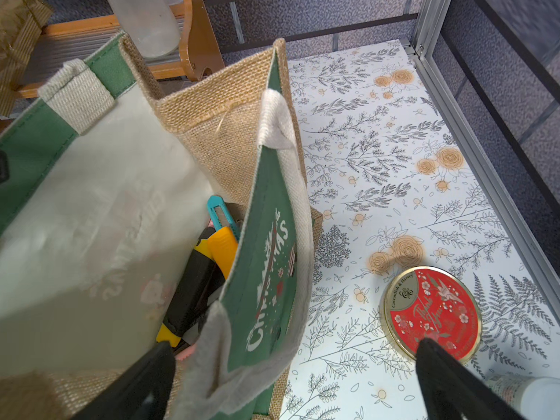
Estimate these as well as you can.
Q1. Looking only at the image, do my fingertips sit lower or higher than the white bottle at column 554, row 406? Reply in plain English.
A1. The fingertips are higher in the image.

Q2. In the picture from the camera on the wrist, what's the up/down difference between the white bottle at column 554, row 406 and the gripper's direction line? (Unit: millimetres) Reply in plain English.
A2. The white bottle at column 554, row 406 is 140mm down.

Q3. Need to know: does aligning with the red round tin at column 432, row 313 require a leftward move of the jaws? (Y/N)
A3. N

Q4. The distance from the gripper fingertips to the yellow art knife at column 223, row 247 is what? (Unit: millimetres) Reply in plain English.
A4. I'd put it at 234mm.

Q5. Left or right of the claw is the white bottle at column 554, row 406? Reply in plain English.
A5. Looks like right.

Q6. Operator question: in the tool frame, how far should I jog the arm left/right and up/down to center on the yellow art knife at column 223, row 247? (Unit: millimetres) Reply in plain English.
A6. It's 89mm left and 88mm down.

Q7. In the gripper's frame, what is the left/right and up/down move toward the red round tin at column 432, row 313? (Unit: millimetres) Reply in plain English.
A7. Move the gripper 153mm right and 126mm down.

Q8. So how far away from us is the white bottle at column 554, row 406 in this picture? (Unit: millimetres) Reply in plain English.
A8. Looks like 206mm.

